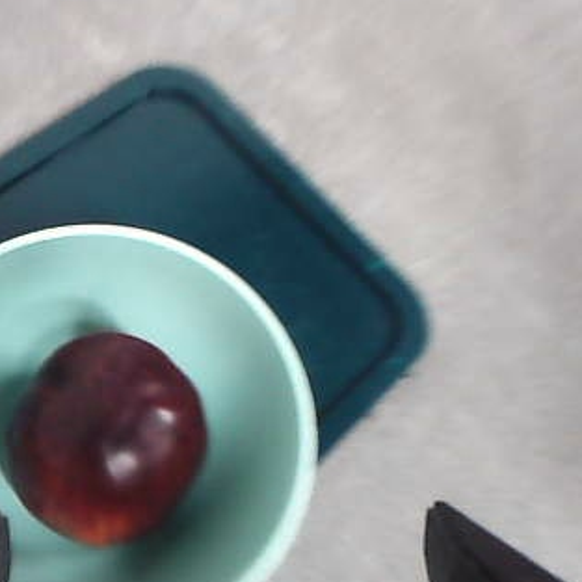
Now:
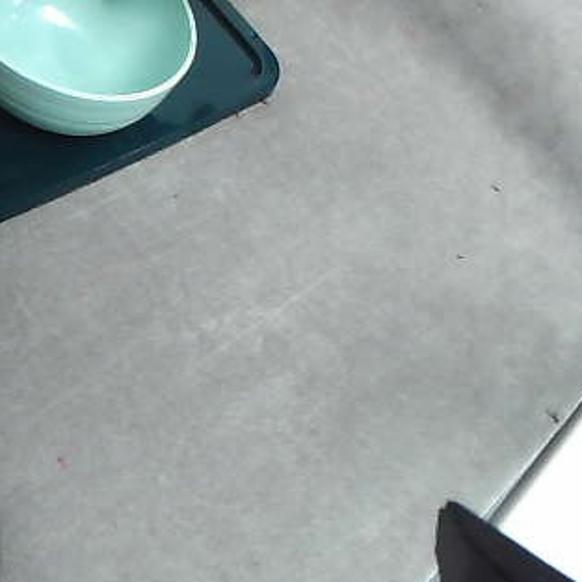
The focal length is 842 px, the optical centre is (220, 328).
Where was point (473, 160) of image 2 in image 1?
out of view
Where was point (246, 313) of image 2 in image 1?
out of view
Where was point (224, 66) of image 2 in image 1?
[340, 330]
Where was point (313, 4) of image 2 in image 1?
[464, 161]
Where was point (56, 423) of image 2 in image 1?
out of view
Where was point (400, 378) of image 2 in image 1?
out of view
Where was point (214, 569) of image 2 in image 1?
out of view
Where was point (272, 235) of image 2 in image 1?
out of view
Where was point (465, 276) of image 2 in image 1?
out of view
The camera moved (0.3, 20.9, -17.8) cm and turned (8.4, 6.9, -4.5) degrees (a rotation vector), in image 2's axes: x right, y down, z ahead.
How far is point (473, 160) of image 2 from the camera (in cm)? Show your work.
Same point in image 1: out of view, so can't triangulate
Depth by eye ≈ 56.0 cm
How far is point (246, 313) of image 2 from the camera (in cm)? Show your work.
Same point in image 1: out of view, so can't triangulate
Depth by eye ≈ 43.1 cm
